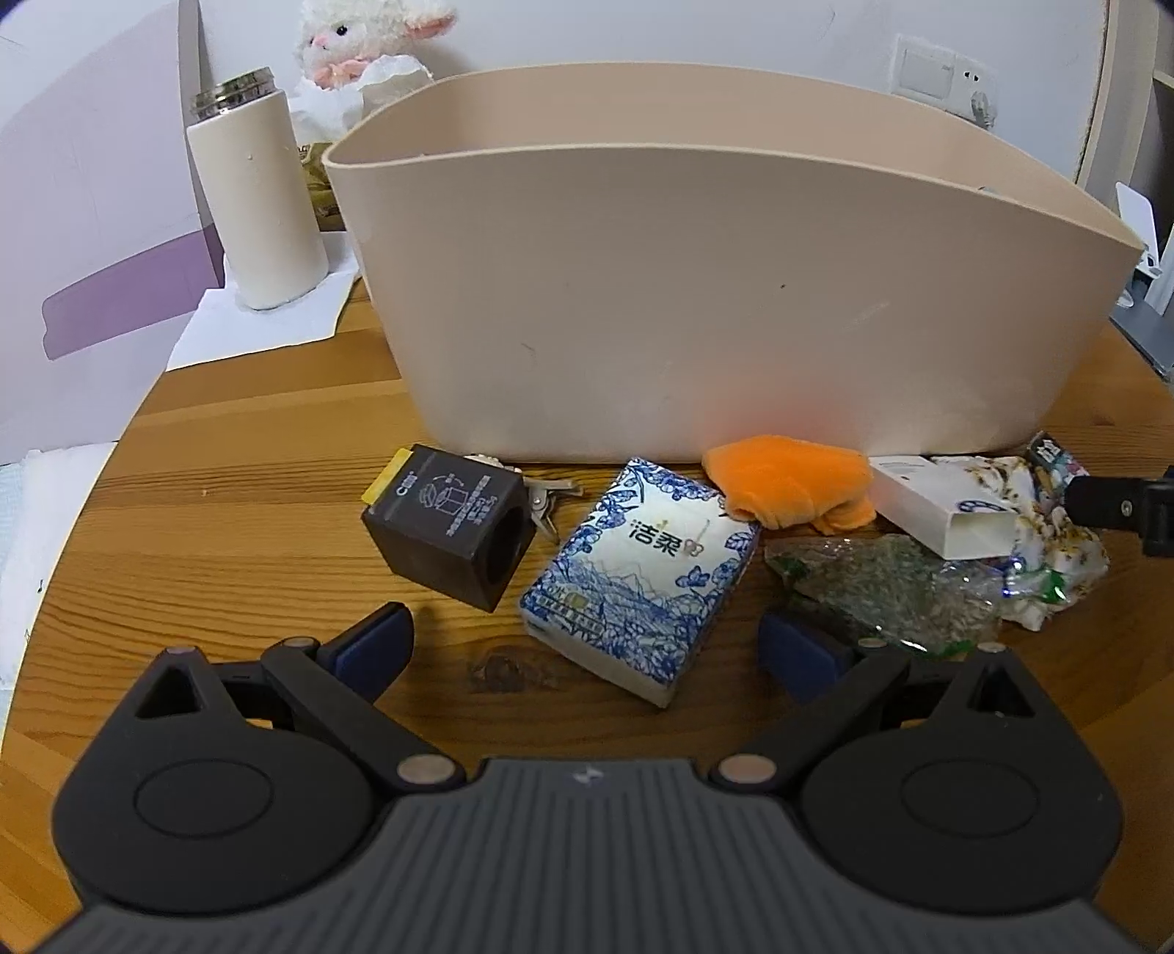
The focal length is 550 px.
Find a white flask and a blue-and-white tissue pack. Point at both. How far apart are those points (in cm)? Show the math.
White flask: at (242, 144), depth ≈ 21.7 cm
Blue-and-white tissue pack: at (637, 584), depth ≈ 14.3 cm
Gap across the image ≈ 29.6 cm
Depth gap = 21.7 - 14.3 = 7.4 cm
Straight-line distance = √(gap across the image² + depth gap²) = √(29.6² + 7.4²) = 30.5 cm
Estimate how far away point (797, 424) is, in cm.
17.1
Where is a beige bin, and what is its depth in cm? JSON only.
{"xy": [609, 260], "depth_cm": 12.7}
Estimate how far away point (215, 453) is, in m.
0.216
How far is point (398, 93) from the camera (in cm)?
36.0
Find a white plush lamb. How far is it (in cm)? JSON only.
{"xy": [344, 34], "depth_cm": 32.1}
